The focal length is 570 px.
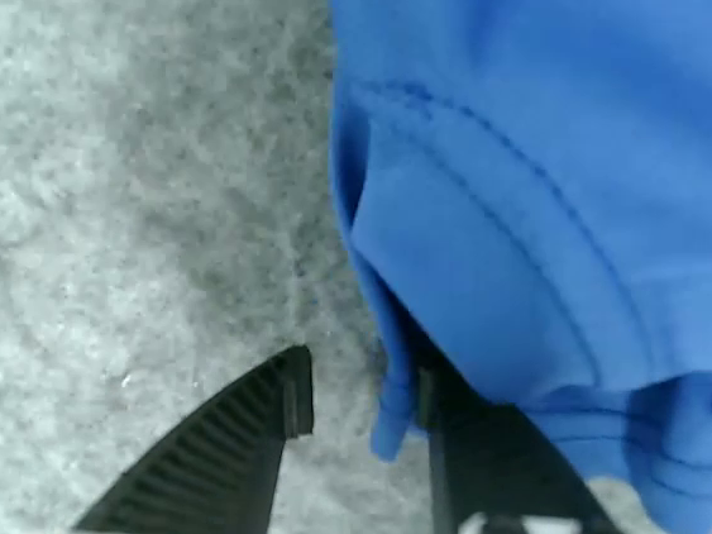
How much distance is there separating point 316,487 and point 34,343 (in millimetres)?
83

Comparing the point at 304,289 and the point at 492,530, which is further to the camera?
the point at 304,289

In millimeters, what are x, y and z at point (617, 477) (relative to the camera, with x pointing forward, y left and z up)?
(134, -61, -49)

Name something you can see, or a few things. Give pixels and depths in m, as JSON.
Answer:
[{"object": "hem", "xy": [361, 206], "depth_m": 0.110}]

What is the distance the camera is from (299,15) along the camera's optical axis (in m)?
0.117

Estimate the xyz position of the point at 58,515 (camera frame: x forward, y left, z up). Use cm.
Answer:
(16.4, 8.6, -7.2)

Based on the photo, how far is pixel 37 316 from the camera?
0.144 m

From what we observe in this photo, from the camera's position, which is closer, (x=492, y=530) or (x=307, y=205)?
(x=492, y=530)

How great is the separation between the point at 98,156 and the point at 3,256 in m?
0.037

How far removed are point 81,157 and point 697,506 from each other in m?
0.156

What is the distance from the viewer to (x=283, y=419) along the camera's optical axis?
0.385 feet

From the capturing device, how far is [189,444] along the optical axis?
95 mm

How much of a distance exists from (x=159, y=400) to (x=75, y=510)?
0.047m

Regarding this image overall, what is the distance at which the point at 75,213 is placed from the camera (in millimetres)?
134

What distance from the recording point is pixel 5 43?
0.122 m

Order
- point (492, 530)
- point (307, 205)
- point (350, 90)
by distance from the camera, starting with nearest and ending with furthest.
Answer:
1. point (492, 530)
2. point (350, 90)
3. point (307, 205)

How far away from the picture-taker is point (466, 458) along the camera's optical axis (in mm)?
92

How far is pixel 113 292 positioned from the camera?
140 mm
